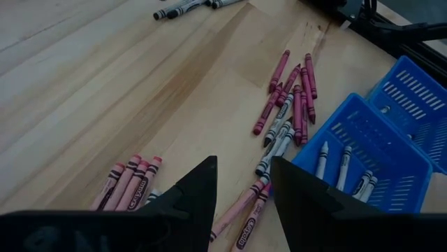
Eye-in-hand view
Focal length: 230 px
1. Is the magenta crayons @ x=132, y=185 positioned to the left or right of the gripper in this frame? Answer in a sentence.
The lateral correction needed for the magenta crayons @ x=132, y=185 is to the left.
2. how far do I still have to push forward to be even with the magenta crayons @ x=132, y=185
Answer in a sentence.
Ignoring sideways offset, the magenta crayons @ x=132, y=185 is ahead of the fingertips along the approach axis by 0.065 m.
